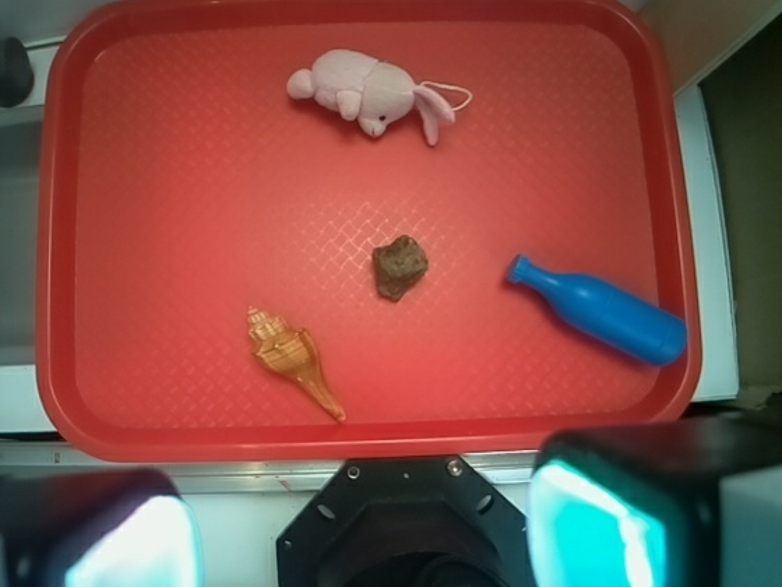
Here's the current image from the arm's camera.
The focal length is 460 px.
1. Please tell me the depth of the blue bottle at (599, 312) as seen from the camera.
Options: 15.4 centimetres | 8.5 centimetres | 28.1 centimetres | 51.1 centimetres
28.1 centimetres
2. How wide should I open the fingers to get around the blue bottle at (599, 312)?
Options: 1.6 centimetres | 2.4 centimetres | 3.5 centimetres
3.5 centimetres
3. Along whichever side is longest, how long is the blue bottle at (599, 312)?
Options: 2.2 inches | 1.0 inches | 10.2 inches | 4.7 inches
4.7 inches
